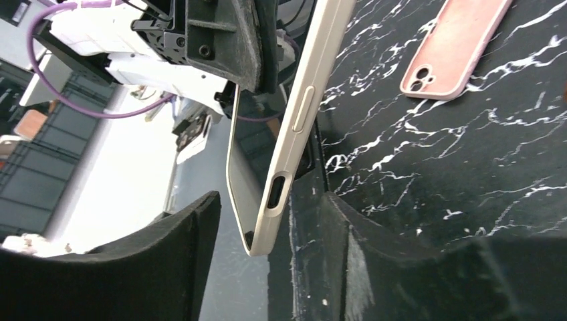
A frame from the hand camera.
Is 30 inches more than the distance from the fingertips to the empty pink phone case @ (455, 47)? yes
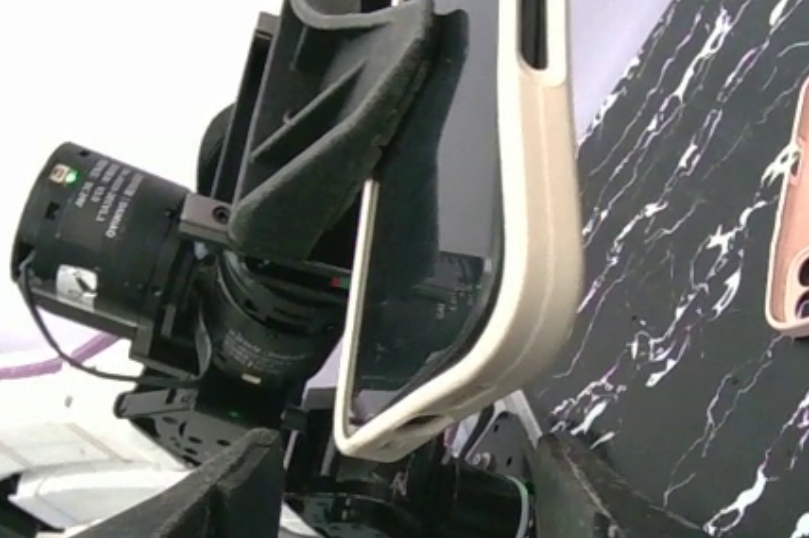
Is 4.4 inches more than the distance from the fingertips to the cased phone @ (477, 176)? yes
